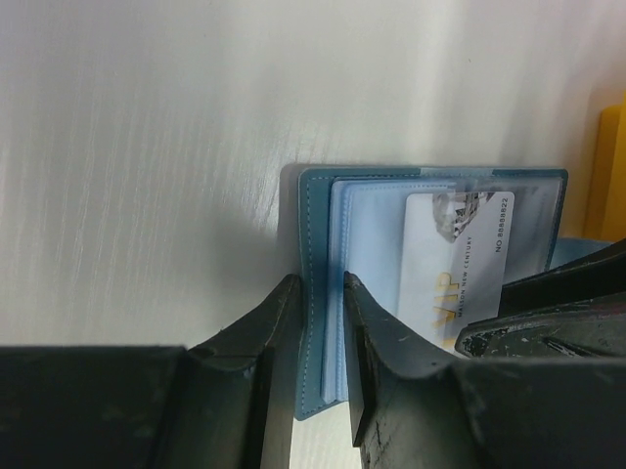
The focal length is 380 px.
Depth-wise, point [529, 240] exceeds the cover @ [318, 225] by 5.5 cm.
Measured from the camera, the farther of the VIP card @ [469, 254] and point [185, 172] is the VIP card @ [469, 254].
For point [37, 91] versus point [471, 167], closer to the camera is point [37, 91].
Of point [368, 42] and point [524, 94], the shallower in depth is point [368, 42].
